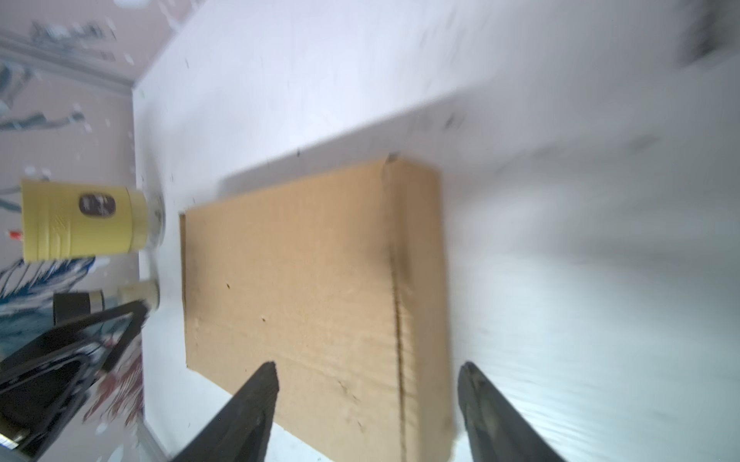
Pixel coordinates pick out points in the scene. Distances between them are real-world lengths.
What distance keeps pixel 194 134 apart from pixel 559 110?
0.442m

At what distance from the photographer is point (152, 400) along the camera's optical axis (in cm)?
54.9

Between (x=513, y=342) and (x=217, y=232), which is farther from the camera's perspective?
(x=217, y=232)

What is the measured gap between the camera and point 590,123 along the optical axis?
0.392 ft

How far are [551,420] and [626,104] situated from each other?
0.472 feet

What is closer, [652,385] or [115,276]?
[652,385]

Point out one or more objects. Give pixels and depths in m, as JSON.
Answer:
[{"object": "paper box", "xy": [312, 280], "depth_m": 0.157}]

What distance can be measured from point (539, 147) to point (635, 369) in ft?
0.334

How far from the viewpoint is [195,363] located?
0.268m

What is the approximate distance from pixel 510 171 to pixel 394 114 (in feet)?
0.278

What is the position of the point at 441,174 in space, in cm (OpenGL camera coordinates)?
(4.5, 3.0, -16.2)

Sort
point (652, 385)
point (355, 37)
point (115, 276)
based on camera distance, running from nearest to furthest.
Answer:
1. point (652, 385)
2. point (355, 37)
3. point (115, 276)

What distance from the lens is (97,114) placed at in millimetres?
582

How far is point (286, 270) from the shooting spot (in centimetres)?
17.3

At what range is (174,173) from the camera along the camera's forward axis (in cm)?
44.0

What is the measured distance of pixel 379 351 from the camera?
0.130 m

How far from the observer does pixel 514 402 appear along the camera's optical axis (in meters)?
0.141

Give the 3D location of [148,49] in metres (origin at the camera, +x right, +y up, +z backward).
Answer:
(-0.444, 0.334, -0.521)
